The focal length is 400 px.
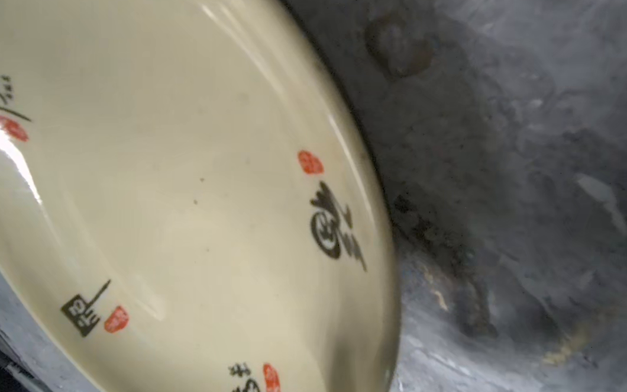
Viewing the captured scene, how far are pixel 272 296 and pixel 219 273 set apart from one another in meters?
0.019

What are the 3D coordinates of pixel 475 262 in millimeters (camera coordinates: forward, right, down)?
(90, 39, 15)

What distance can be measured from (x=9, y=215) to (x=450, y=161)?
147 mm

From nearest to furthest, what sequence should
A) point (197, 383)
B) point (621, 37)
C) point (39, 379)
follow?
point (621, 37), point (197, 383), point (39, 379)

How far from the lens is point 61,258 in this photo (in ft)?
0.503

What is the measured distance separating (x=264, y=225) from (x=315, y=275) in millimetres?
18

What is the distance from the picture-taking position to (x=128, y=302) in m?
0.150

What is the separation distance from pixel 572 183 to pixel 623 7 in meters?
0.030

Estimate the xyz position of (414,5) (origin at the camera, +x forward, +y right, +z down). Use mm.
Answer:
(75, 20, -35)

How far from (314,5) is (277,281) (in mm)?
66

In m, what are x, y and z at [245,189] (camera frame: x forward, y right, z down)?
(0.103, -0.016, -0.001)

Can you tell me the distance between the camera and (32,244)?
152mm

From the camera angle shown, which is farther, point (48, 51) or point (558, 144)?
point (48, 51)

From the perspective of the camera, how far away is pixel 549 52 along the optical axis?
6.7 centimetres

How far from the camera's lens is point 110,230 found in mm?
141

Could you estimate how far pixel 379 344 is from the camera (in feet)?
0.263

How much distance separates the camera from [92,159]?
130 mm

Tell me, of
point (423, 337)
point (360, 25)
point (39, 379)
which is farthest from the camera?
point (39, 379)

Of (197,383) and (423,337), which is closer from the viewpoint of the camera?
(423,337)

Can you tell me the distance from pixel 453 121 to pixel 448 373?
6.7 cm

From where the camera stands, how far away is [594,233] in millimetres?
75

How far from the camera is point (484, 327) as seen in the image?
96 mm
